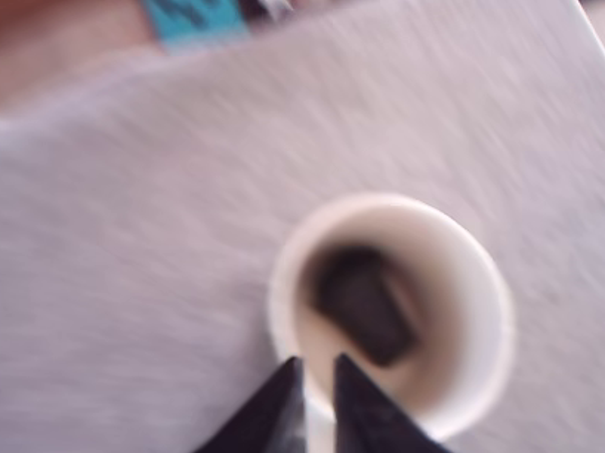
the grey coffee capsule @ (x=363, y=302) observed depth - 304 millimeters
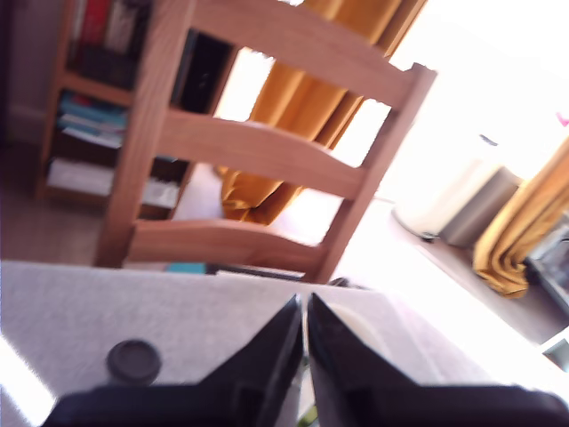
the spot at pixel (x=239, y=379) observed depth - 80 millimeters
